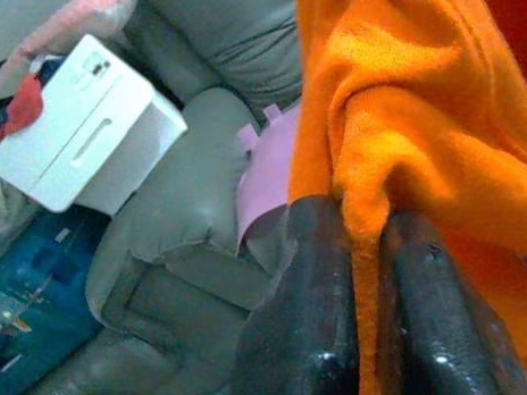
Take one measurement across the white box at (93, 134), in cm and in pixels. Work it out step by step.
Real size ≈ 33.0 cm
Opposite edges: (39, 202), (140, 76)
Size in the image = √((140 - 39)² + (202 - 76)²) = 161 px
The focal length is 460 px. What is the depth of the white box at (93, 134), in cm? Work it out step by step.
Depth = focal length × real size / size in the image = 460 × 33.0 / 161 = 94.3 cm
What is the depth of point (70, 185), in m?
0.955
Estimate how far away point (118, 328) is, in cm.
97.6
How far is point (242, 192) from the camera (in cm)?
91.1
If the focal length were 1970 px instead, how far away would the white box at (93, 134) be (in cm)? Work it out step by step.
Depth = focal length × real size / size in the image = 1970 × 33.0 / 161 = 403.8 cm
